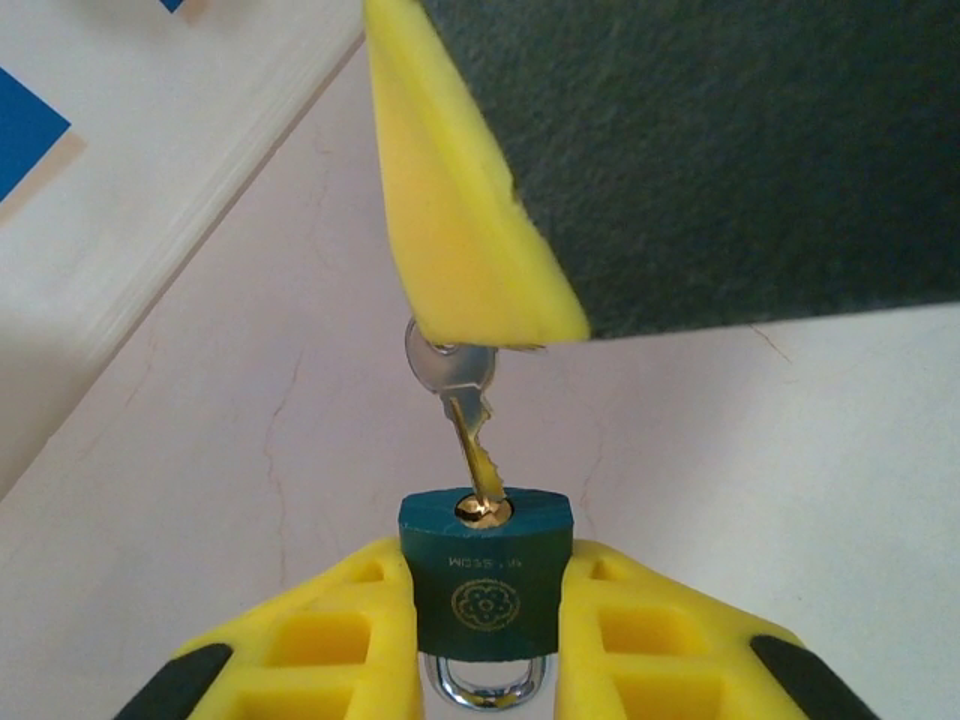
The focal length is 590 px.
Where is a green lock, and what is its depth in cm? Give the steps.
Location: (483, 576)
Edge pixels: (411, 575), (561, 575)
Size in pixels = 561 - 411 = 150 px
Real size ~ 2.1 cm
Distance from the camera = focal length * real size / size in pixels = 590 * 2.1 / 150 = 8.3 cm
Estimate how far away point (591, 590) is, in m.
0.075
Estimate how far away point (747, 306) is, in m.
0.035
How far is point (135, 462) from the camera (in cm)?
41.3
